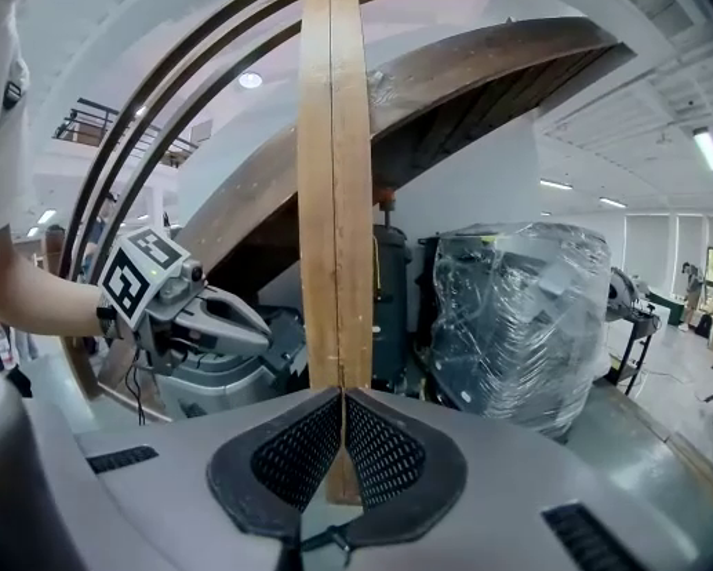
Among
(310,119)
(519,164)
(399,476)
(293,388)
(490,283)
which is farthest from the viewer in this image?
(519,164)

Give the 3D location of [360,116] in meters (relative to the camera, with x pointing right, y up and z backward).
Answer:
(0.012, 0.338, -0.350)

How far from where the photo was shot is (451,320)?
32.08 inches

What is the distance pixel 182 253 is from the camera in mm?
194

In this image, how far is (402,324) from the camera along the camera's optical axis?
1.106 metres

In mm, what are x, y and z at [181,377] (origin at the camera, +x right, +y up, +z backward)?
(-531, -283, -485)

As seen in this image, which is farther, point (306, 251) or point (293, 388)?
point (293, 388)

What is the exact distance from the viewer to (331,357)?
0.461 m

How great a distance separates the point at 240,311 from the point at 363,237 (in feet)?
0.864

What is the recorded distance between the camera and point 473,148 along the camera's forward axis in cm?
154.4

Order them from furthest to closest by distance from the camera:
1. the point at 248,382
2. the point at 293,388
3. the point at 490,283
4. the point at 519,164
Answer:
1. the point at 519,164
2. the point at 293,388
3. the point at 490,283
4. the point at 248,382

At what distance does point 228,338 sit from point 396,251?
912mm

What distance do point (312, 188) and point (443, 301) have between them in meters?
0.704

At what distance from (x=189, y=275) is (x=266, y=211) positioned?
16.49 inches

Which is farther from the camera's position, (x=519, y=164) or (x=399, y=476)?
(x=519, y=164)

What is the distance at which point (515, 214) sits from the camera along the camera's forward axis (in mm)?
1657

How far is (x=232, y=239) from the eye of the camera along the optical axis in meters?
0.572

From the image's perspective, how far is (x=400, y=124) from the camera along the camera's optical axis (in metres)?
0.503

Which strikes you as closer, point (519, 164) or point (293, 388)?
point (293, 388)

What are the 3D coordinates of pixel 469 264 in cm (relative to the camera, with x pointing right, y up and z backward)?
(40.4, 7.6, -69.7)

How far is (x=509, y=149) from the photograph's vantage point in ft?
5.050

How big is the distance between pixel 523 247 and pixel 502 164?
1.710 meters

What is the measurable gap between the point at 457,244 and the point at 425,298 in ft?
3.131
